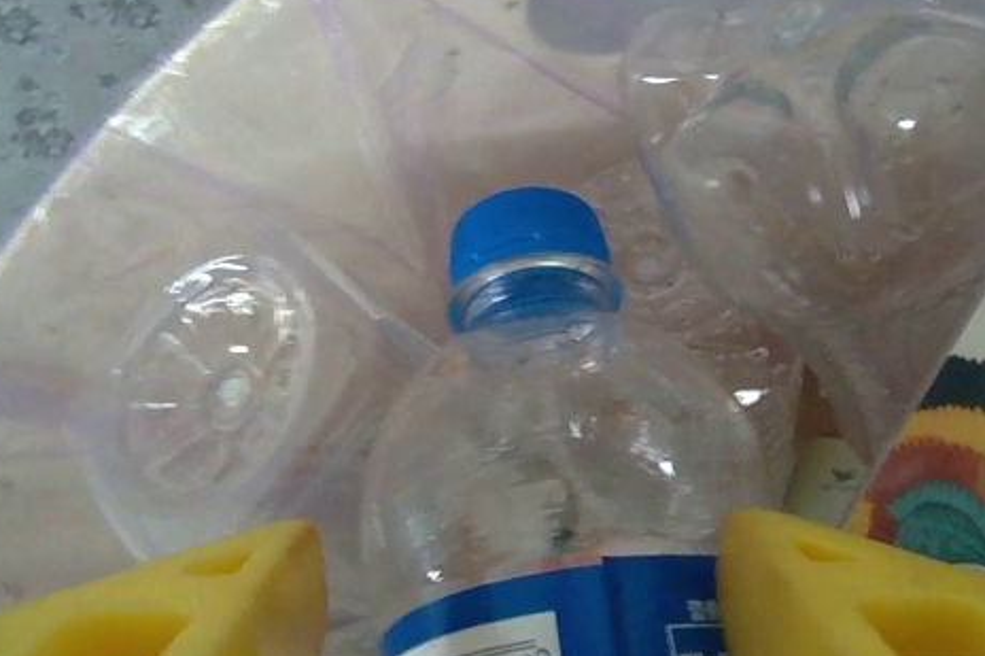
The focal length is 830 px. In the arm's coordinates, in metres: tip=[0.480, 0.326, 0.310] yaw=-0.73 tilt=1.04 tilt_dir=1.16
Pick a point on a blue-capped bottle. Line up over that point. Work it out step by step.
Blue-capped bottle: pixel (553, 457)
Spot straight below the gripper: (523, 556)
Gap right in the image ≈ 0.004 m
Gap up in the image ≈ 0.010 m
Image right, in the arm's axes = (cos(yaw), sin(yaw)) = (cos(-0.73), sin(-0.73)) = (0.745, -0.667)
Image up, in the arm's axes = (-sin(yaw), cos(yaw)) = (0.667, 0.745)
Move = gap right × image right + gap up × image up = 0.004 × (0.745, -0.667) + 0.010 × (0.667, 0.745) = (0.010, 0.005) m
New position = tip + move = (0.480, 0.326) + (0.010, 0.005) = (0.490, 0.331) m
Length of the move = √(0.010² + 0.005²) = 0.011 m
Lined up already (within 0.02 m)? 0.011 < 0.02, so yes
